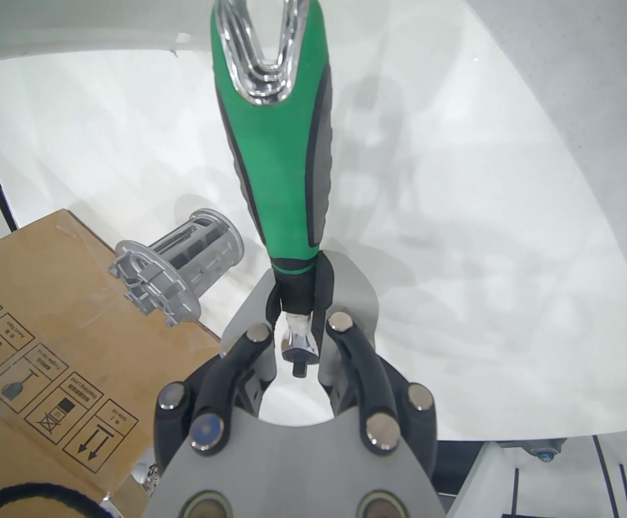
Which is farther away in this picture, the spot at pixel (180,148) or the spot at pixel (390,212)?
the spot at pixel (180,148)
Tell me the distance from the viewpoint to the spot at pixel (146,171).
6.2in
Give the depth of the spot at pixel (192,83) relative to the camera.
4.2in
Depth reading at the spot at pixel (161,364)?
9.1in
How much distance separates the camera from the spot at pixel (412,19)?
2.7in
